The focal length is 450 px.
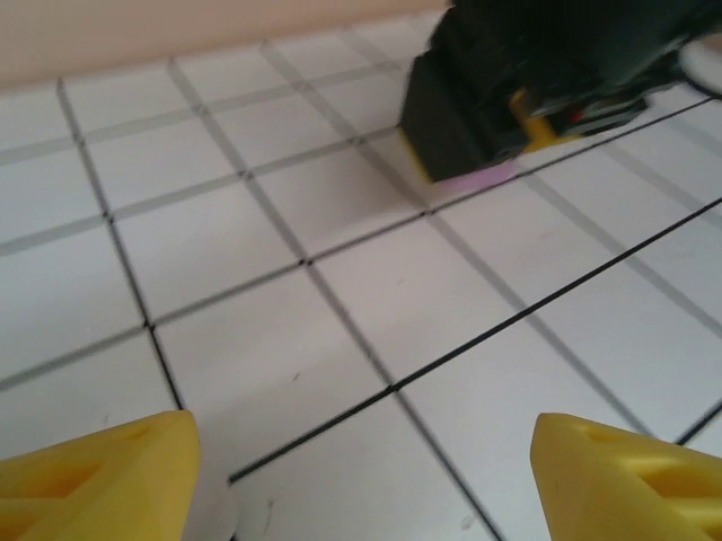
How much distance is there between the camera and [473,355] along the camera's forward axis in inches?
9.94

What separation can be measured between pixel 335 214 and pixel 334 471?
0.570 feet

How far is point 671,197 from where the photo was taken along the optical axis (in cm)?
35.7

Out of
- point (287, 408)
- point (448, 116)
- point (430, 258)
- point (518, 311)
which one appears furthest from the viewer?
point (430, 258)

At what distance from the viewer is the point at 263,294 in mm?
270

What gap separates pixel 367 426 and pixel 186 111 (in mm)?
315

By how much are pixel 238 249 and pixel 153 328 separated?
0.236 ft

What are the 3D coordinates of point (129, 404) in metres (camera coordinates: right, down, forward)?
(-0.115, 0.066, 0.222)

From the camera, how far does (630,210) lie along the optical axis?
1.125ft

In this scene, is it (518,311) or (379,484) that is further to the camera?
(518,311)

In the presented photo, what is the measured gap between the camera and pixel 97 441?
0.074m

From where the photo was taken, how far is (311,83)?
0.432 meters

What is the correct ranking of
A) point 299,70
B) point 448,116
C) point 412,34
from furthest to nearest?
point 412,34 → point 299,70 → point 448,116

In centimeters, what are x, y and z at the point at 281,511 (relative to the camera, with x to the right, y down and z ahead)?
(-3.4, 10.6, 19.6)

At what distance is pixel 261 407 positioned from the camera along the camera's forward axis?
0.741 feet

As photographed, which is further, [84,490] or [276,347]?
[276,347]

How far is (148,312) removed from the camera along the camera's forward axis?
257 mm

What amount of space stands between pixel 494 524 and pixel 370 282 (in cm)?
14.6

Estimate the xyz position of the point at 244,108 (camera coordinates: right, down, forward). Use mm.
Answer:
(-102, -147, 397)

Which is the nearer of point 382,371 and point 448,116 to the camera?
point 448,116

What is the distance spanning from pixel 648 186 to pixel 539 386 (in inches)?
8.92

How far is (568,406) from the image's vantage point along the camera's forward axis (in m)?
0.237

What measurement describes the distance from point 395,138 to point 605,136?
7.74 inches
